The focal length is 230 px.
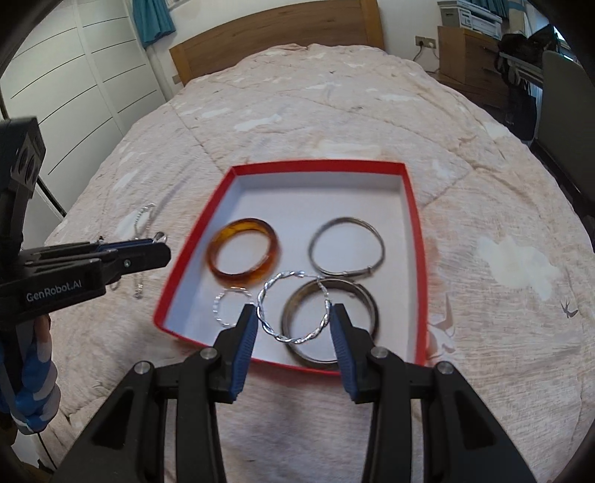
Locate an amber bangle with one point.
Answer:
[244,252]

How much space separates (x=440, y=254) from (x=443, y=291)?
0.035 meters

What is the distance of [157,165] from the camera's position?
1.418 feet

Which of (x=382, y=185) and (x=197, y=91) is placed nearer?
(x=382, y=185)

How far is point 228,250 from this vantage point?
0.760 feet

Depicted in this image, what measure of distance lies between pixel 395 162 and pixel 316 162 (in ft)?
0.283

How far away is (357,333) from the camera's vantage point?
0.090 meters

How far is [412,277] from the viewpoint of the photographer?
0.168 m

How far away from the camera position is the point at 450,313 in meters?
0.141

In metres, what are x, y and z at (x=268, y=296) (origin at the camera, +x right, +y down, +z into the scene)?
(-0.023, 0.040, 0.194)

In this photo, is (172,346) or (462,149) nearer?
(172,346)

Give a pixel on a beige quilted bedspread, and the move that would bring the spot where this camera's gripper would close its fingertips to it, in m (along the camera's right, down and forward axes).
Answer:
(316, 103), offset (0.051, -0.393, 0.342)

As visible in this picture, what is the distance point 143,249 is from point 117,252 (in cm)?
2.5

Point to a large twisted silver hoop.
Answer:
(294, 308)

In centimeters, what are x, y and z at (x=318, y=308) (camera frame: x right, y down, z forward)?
(1.9, 4.7, 17.9)

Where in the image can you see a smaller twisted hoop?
(230, 305)

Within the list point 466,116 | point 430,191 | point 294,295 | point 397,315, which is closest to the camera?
point 397,315

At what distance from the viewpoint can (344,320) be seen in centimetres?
10.0

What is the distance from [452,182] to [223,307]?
11.43 inches

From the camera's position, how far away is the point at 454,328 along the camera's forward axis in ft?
0.436

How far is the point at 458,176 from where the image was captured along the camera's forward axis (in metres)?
0.226

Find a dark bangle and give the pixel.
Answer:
(372, 304)

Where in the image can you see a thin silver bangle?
(347, 245)
